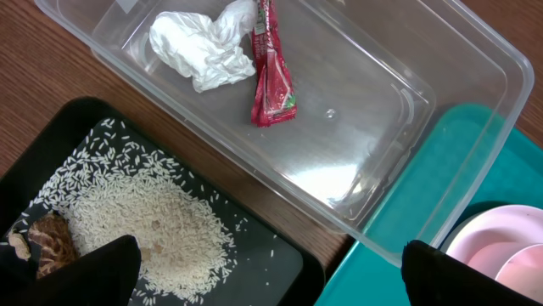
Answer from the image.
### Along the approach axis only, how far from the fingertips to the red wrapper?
178 millimeters

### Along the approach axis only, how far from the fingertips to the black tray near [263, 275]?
122 millimeters

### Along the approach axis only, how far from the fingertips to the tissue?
166 millimeters

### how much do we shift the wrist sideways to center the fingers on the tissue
61 millimeters left

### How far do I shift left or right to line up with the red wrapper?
2 millimeters right

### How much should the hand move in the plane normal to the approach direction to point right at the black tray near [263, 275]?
8 millimeters left, then 157 millimeters down

